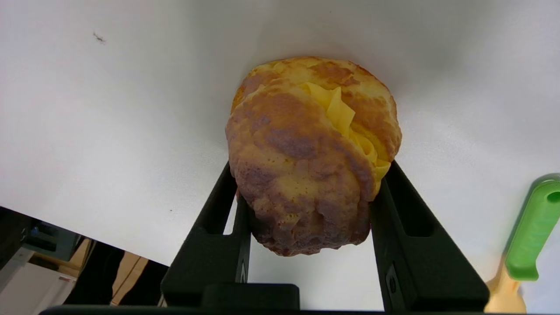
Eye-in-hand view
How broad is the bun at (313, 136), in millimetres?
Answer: Around 61 millimetres, I'd say.
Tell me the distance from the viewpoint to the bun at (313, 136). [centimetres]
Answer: 8.7 centimetres.
